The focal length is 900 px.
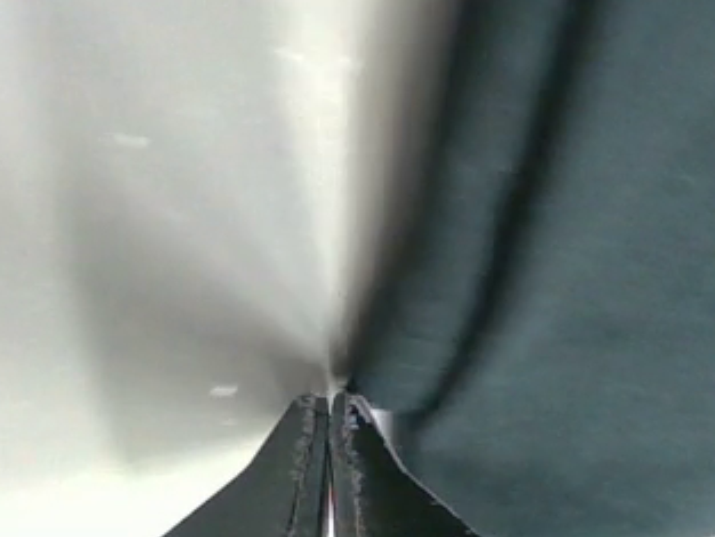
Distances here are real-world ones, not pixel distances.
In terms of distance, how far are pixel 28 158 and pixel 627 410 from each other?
120 mm

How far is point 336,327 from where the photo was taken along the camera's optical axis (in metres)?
0.147

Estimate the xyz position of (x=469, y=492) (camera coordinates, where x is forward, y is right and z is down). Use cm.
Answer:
(17.4, 2.2, 4.4)

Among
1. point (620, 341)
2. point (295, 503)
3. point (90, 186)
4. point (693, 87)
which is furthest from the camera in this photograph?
point (620, 341)

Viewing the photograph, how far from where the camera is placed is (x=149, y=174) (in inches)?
4.74

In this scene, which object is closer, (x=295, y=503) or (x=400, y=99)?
(x=295, y=503)

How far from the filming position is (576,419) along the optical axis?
171 mm

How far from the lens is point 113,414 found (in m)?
0.137

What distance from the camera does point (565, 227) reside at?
143mm

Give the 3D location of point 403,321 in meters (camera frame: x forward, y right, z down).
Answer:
(0.146, 0.007, 0.009)

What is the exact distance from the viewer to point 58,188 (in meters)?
0.116

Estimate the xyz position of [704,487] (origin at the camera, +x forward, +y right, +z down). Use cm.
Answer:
(19.8, 7.7, 4.9)

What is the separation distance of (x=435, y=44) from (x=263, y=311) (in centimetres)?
4.8

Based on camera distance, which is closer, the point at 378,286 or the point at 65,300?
the point at 65,300

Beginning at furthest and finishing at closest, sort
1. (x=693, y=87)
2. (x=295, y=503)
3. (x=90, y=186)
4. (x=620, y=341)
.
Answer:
1. (x=620, y=341)
2. (x=693, y=87)
3. (x=90, y=186)
4. (x=295, y=503)

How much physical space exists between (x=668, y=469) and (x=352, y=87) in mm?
114

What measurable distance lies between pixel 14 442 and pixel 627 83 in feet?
0.346

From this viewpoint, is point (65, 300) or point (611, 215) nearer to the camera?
point (65, 300)

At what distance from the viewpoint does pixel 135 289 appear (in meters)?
0.128

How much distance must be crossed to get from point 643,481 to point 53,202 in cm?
13.6

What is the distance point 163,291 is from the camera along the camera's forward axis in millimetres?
130

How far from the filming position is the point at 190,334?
5.33 inches
